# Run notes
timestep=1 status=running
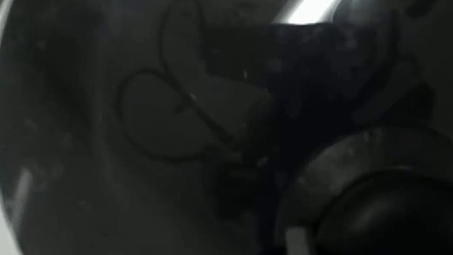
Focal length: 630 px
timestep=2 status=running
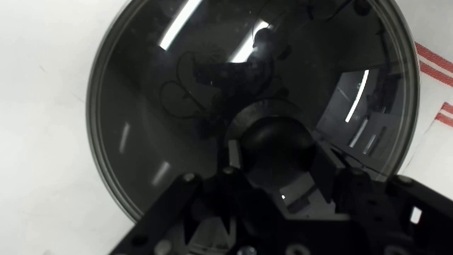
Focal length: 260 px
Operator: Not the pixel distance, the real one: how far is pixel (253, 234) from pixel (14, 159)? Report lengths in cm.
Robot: 33.0
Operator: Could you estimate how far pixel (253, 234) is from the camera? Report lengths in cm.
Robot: 8.5
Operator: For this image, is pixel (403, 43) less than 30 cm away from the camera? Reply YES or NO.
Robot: YES
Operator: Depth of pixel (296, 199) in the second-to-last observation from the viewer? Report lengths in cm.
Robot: 16.6
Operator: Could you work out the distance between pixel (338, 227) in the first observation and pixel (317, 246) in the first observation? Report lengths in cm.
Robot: 0.8
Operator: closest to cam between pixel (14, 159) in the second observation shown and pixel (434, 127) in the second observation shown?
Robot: pixel (14, 159) in the second observation shown
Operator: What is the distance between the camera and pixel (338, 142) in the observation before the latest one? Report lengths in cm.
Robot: 17.1
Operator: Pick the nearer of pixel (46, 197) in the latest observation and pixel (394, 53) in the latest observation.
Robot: pixel (394, 53) in the latest observation
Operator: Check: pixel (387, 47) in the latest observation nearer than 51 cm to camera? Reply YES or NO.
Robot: YES
